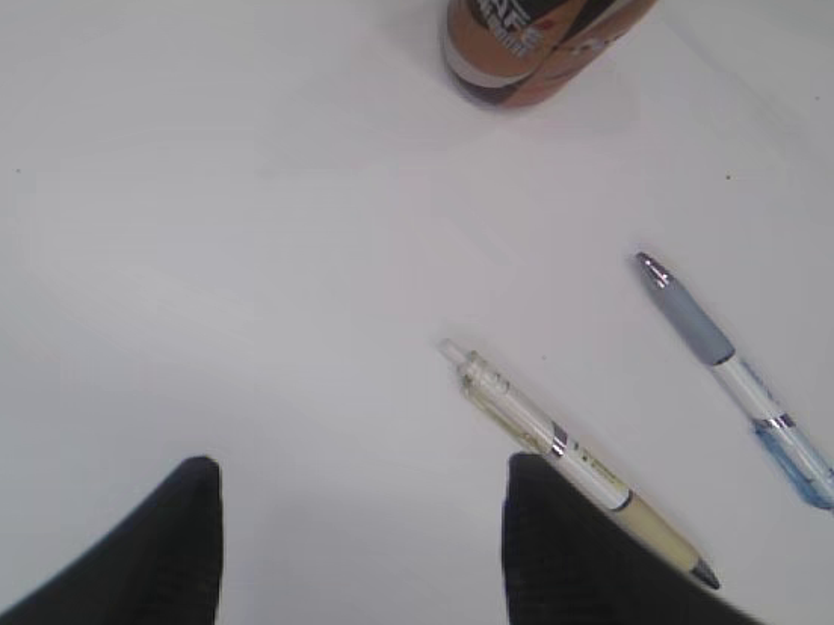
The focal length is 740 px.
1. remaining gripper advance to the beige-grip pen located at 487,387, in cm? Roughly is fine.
16 centimetres
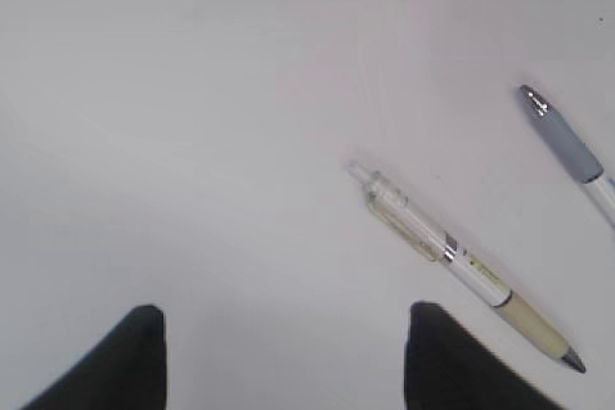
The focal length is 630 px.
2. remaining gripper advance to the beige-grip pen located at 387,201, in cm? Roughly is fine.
17 centimetres
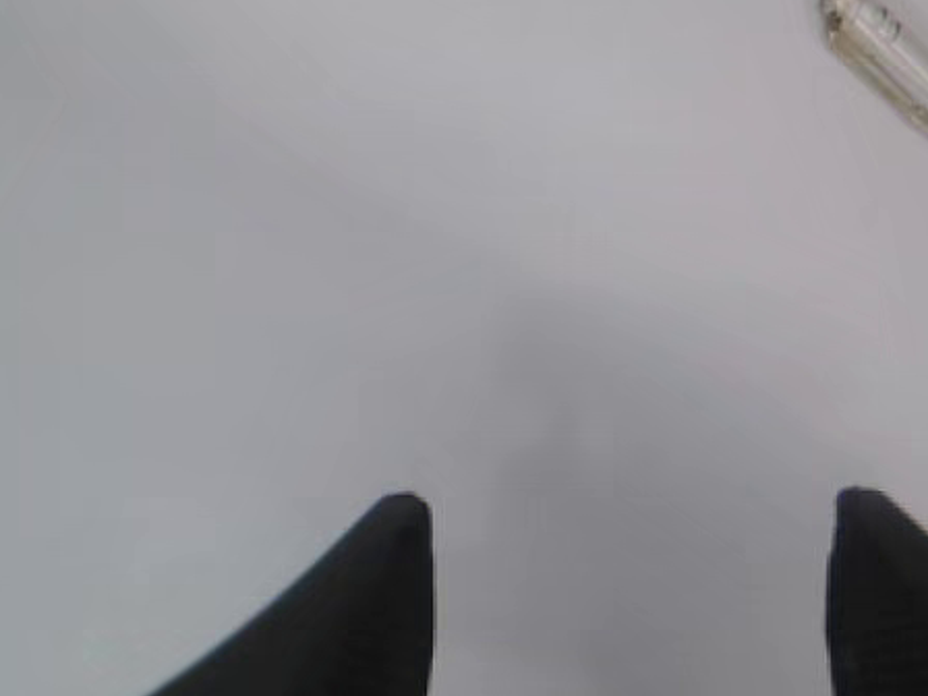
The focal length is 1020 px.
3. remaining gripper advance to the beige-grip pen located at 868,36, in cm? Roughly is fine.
16 centimetres
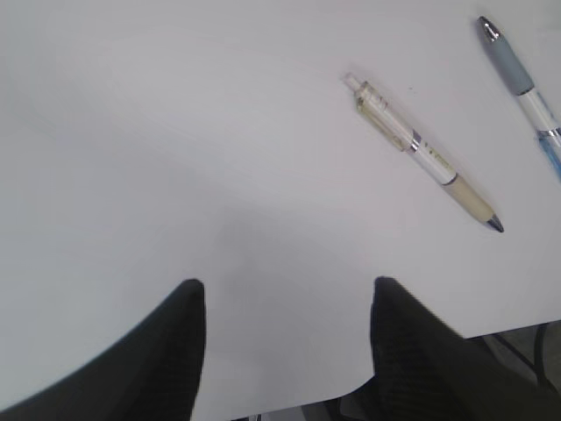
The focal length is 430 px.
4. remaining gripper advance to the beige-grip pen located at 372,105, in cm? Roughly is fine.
17 centimetres
